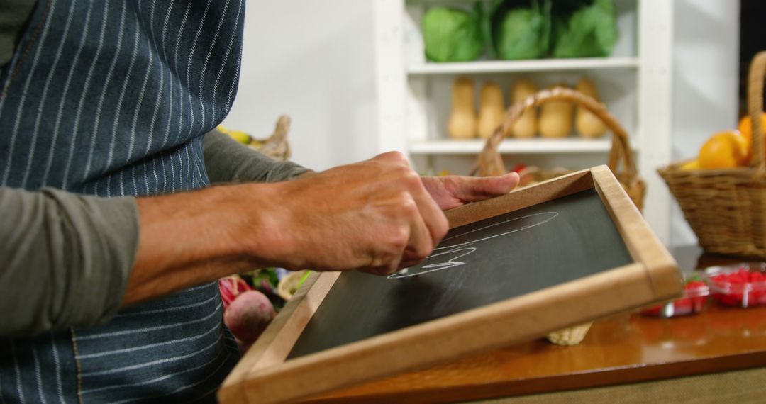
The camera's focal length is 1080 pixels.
How wide should I open the fingers to get around the beetroot at pixel (x=249, y=315)?
Answer: Approximately 0.07 m.
The beetroot at pixel (x=249, y=315) and the butternut squash at pixel (x=462, y=110): which of them is farther from the lens?
Answer: The butternut squash.
How wide should I open the fingers to get around the orange fruit at pixel (x=724, y=151)?
Answer: Approximately 0.09 m.
Depth of the clear plastic berry container at pixel (x=683, y=302) from the viewer?
Answer: Approximately 1.56 m.
